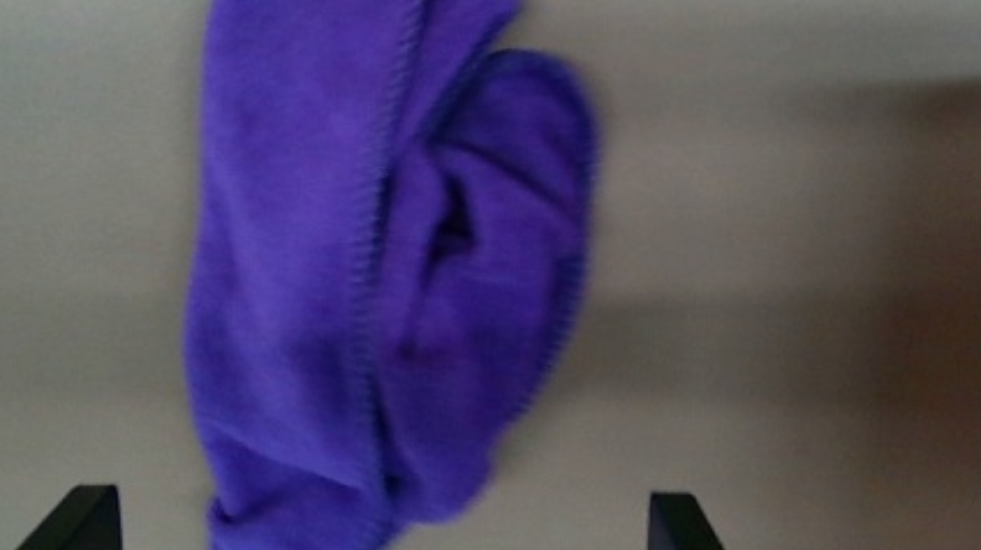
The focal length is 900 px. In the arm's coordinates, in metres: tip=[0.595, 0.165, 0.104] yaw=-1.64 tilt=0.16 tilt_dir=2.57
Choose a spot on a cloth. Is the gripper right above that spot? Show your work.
Cloth: pixel (389, 296)
Going straight down, the gripper lands at: (431, 337)
Error right in the image ≈ -0.012 m
Error up in the image ≈ 0.011 m
Image right, in the arm's axes = (cos(yaw), sin(yaw)) = (cos(-1.64), sin(-1.64)) = (-0.069, -0.998)
Image up, in the arm's axes = (-sin(yaw), cos(yaw)) = (0.998, -0.069)
Move = error right · image right + error up · image up = -0.012 · (-0.069, -0.998) + 0.011 · (0.998, -0.069) = (0.012, 0.011) m
Target = tip + move = (0.595, 0.165) + (0.012, 0.011) = (0.607, 0.176) m
Length of the move = √(0.012² + 0.011²) = 0.016 m
Lined up (within 0.02 m)? 0.016 < 0.02, so yes
